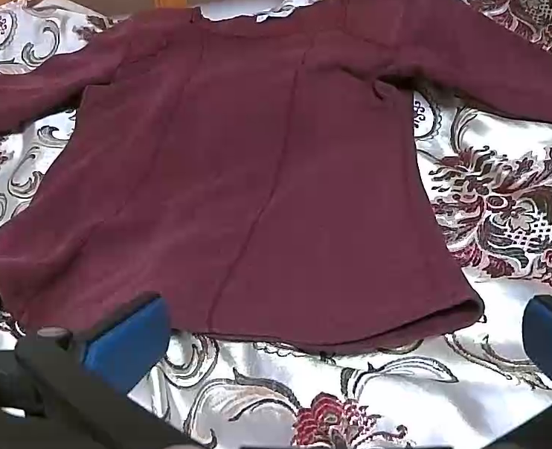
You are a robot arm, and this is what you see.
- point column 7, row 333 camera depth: 32.0 cm
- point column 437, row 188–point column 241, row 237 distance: 16.0 cm
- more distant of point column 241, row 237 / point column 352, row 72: point column 352, row 72
